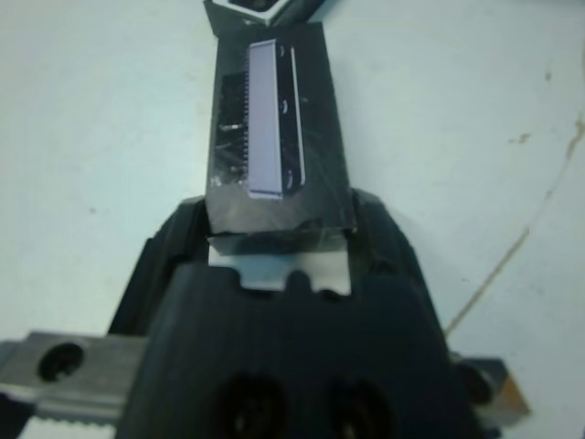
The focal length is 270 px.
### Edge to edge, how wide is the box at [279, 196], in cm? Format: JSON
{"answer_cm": 5.2}

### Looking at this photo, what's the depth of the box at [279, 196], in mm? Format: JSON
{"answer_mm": 99}

